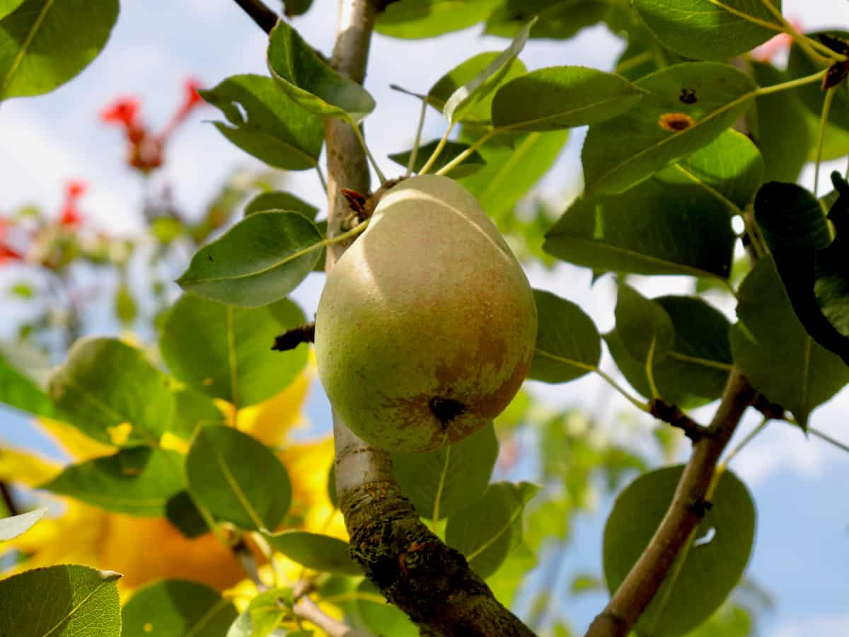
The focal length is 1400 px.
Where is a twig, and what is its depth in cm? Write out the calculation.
Pixel: (678, 420)
Edge pixels: (649, 403), (708, 437)
Size in pixels = √((708 − 649)² + (437 − 403)²) = 68 px
Real size ≈ 2.0 cm
Depth = focal length × real size ÷ size in pixels = 1400 × 2.0 ÷ 68 = 41.2 cm
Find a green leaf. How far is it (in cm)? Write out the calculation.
Pixel: (665, 216)
Edge pixels: (552, 255), (761, 177)
Size in pixels = √((761 − 552)² + (255 − 177)²) = 223 px
Real size ≈ 6.8 cm
Depth = focal length × real size ÷ size in pixels = 1400 × 6.8 ÷ 223 = 42.7 cm
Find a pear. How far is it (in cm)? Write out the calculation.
Pixel: (424, 320)
Edge pixels: (404, 450), (447, 178)
Size in pixels = √((447 − 404)² + (450 − 178)²) = 275 px
Real size ≈ 6.3 cm
Depth = focal length × real size ÷ size in pixels = 1400 × 6.3 ÷ 275 = 32.1 cm
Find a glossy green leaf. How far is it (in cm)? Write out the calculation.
Pixel: (665, 123)
Edge pixels: (585, 175), (741, 72)
Size in pixels = √((741 − 585)² + (175 − 72)²) = 187 px
Real size ≈ 5.2 cm
Depth = focal length × real size ÷ size in pixels = 1400 × 5.2 ÷ 187 = 38.9 cm
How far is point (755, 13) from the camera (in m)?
0.39
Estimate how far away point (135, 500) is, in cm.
44.6
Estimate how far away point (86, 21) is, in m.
0.43
